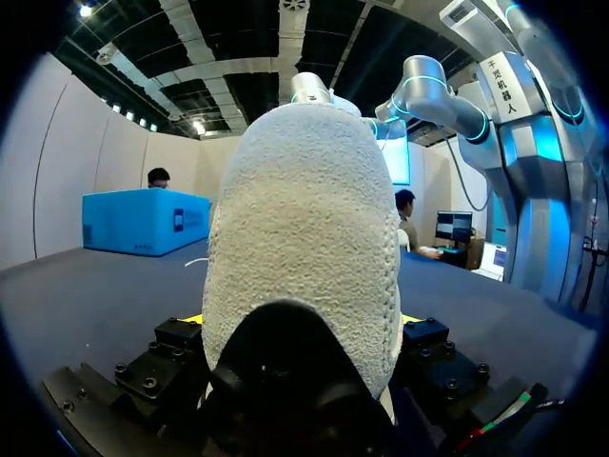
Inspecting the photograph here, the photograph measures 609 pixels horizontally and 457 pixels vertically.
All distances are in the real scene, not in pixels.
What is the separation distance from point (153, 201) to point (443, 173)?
3.255m

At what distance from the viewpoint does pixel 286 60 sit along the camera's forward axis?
3.377 metres

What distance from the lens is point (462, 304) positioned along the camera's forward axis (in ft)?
0.582

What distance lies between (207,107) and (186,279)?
231.09 inches

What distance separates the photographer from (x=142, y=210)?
1.043 feet

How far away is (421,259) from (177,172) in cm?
275.6

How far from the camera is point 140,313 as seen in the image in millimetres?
131

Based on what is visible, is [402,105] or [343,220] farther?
[402,105]

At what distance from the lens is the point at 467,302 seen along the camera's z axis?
0.589 ft

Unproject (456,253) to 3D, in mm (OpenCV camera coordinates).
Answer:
(1758, 235, 1806)

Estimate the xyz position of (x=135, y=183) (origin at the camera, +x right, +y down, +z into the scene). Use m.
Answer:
(-1.949, -0.583, 1.691)

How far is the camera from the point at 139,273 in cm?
22.9

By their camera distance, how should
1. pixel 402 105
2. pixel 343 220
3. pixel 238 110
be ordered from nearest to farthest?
1. pixel 343 220
2. pixel 402 105
3. pixel 238 110

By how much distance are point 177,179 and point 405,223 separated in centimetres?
273.7

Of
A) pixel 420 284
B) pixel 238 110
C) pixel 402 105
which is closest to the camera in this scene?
pixel 420 284

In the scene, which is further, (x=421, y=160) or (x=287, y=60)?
(x=287, y=60)

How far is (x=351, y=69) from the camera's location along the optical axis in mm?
3411

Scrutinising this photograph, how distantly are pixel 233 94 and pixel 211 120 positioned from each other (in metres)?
1.137

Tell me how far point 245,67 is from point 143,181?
3.655m

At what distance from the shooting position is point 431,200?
230.5 cm

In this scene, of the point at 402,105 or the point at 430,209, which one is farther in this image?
the point at 430,209

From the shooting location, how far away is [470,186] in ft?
6.916

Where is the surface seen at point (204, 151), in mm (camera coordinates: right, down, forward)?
(-1363, -1125, 2384)
